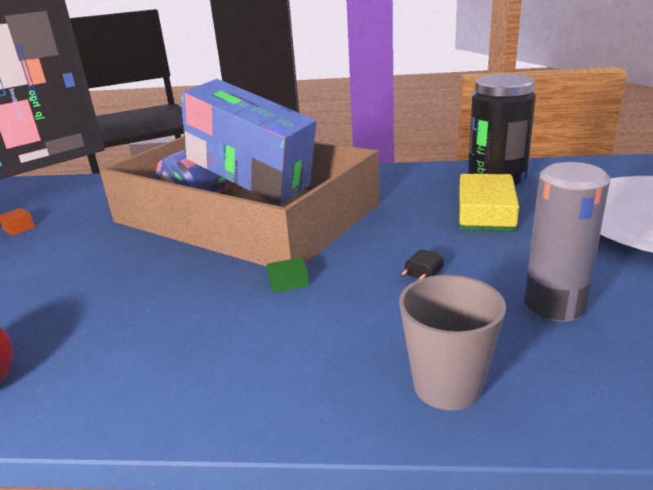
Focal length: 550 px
Hey, which is nearer the camera, the cup at column 447, row 354 or the can at column 565, row 239?
1: the cup
2: the can
1
Please determine whether pixel column 548, row 187 is closer to the camera than the jar at column 501, row 125.
1: No
2: Yes
2
camera distance: the sponge at column 488, row 202 less than pixel column 453, row 445?
1: No
2: Yes
1
Distance from the can at column 565, row 239 to the sponge at column 488, row 202?
1: 19.7 cm
2: 30.8 cm
1
So how far is the cup at column 447, row 354 from pixel column 193, row 488?
1: 14.2 cm
2: 20.4 cm
2
Figure out the depth difference between pixel column 156, row 50 and the closer pixel column 12, row 438
1: 135.0 cm
2: 193.1 cm
2
closer one? pixel column 624, row 326 / pixel column 19, row 159
1: pixel column 624, row 326
2: pixel column 19, row 159
1
